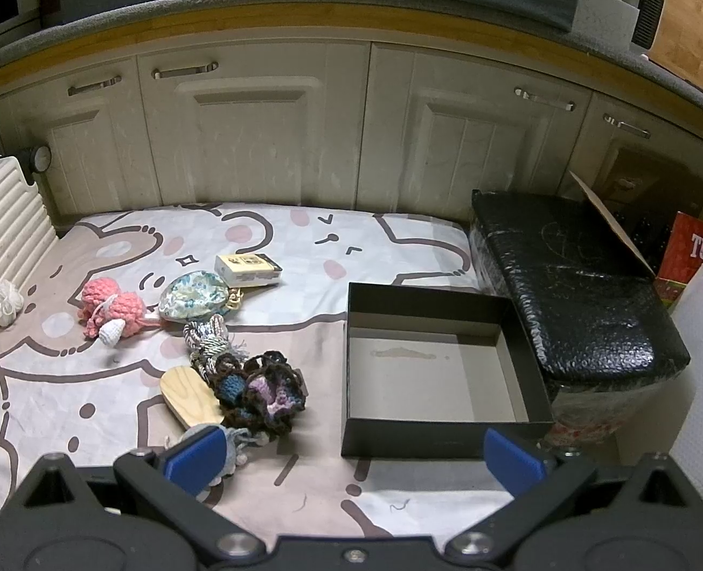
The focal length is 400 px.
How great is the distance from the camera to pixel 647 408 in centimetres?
47.2

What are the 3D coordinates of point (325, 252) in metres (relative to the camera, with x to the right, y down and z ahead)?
(-0.038, -0.049, 0.584)

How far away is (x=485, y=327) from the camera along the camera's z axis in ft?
1.559

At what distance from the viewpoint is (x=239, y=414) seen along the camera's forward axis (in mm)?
330

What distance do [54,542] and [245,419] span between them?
0.299 m

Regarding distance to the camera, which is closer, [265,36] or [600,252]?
[265,36]

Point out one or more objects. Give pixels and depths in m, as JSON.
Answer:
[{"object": "open black box", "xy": [442, 433], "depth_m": 0.322}]

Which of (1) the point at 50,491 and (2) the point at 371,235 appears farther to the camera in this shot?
(2) the point at 371,235

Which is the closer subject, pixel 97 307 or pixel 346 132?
pixel 97 307

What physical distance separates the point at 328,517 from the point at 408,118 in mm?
526

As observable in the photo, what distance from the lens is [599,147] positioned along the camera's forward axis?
553 mm

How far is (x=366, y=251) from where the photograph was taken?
0.591 metres

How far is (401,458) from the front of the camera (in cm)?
34.6

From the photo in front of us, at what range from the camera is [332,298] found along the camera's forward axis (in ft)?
1.667

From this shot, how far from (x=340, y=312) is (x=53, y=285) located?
1.514 ft

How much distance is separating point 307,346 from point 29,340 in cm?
40.2

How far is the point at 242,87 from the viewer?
52.2 cm

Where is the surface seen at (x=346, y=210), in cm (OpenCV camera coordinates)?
(-0.9, -12.6, 66.1)
